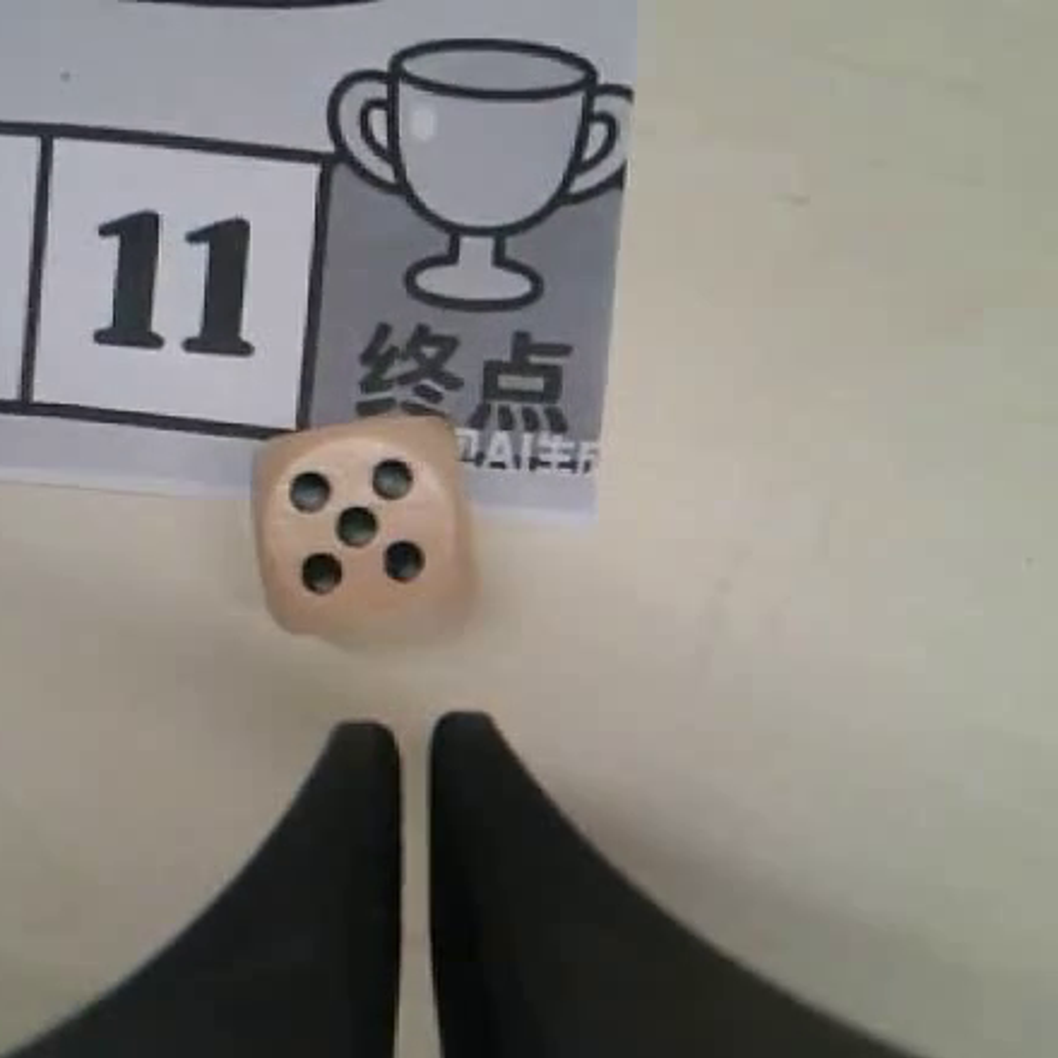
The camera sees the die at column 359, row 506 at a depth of 16.3 cm.
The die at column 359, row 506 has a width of 3.0 cm.
